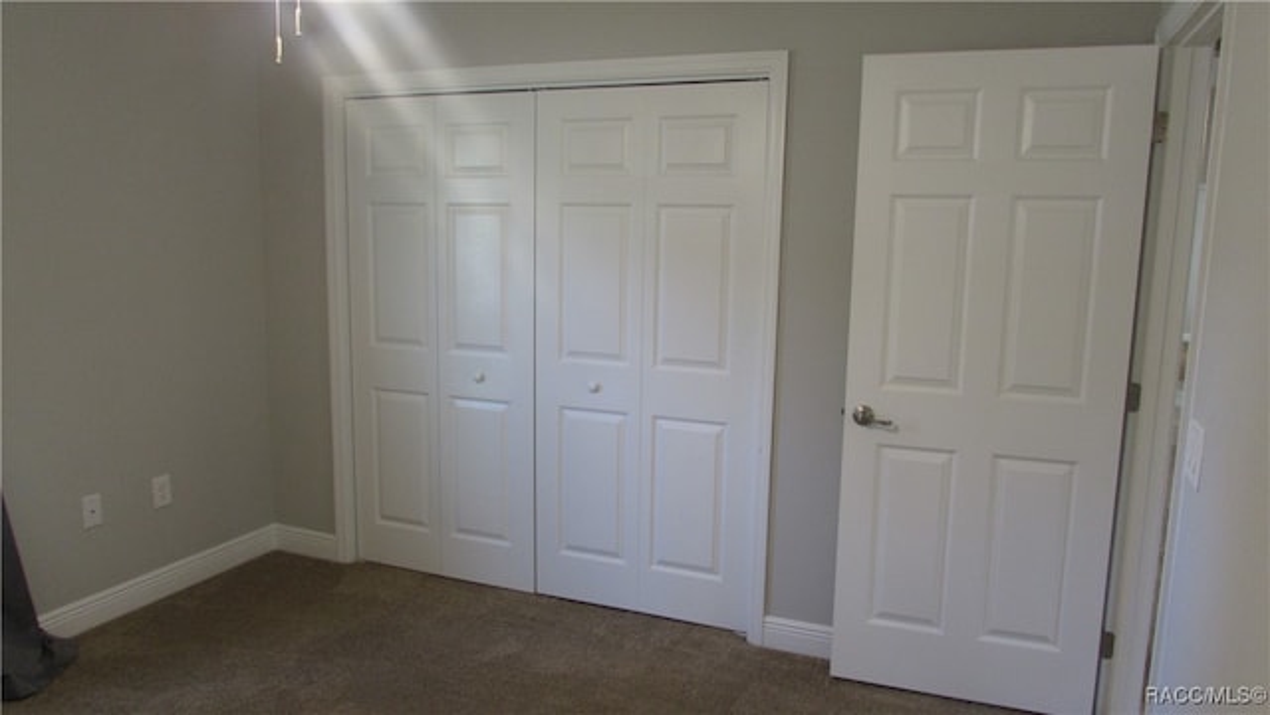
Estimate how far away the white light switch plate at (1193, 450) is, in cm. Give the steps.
Endpoints: (1198, 421), (1191, 489)
True size ≈ 14.5 cm
Size in pixels = √((1198 − 1191)² + (489 − 421)²) = 68 px
Focal length ≈ 770 px
Distance = focal length × true size ÷ size in pixels = 770 × 14.5 ÷ 68 = 164.2 cm
